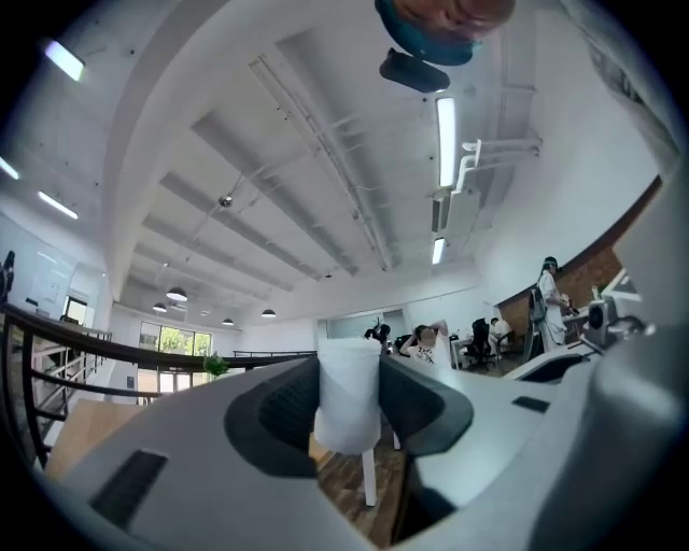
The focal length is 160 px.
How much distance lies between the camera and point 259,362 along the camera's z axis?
1.11 meters

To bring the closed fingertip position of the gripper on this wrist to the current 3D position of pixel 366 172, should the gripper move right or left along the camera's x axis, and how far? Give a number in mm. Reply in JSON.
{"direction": "right", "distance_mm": 320}

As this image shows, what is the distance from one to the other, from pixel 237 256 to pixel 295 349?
152.76 inches

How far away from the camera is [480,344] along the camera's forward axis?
269.0 cm

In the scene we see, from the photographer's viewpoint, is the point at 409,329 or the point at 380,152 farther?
the point at 409,329

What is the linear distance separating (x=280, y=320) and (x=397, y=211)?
5.71 metres

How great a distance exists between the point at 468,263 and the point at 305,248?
4676mm

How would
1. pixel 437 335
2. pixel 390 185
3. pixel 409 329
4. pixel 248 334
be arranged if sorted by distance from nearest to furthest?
pixel 437 335, pixel 390 185, pixel 409 329, pixel 248 334

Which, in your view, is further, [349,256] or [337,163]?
[349,256]

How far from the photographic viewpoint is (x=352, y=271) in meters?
5.36

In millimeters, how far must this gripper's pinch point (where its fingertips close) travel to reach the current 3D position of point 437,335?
1785

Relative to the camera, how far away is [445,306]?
4111mm

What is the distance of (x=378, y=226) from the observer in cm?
323.9

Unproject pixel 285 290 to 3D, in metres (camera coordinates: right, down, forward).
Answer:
(-2.286, 0.569, 6.073)

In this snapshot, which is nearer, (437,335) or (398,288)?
(437,335)

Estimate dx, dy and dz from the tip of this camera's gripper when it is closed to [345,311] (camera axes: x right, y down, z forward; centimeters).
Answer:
(-0.2, 115.0, 520.1)

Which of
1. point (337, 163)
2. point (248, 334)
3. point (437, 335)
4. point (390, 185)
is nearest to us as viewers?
point (437, 335)

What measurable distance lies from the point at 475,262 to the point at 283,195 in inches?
203.47

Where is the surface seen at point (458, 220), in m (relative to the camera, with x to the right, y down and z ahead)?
(1.913, -0.938, 2.349)

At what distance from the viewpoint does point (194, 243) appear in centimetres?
320.6

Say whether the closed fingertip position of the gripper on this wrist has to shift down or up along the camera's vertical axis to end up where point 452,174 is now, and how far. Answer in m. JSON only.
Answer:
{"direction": "up", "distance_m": 1.324}

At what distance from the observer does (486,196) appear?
7.480 ft

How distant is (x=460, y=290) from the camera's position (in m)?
4.02

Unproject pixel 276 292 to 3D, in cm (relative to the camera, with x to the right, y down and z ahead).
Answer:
(-292.4, 71.7, 659.6)

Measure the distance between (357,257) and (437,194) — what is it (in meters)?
3.06

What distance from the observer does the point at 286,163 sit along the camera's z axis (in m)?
2.04

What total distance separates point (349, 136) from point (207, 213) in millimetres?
2850
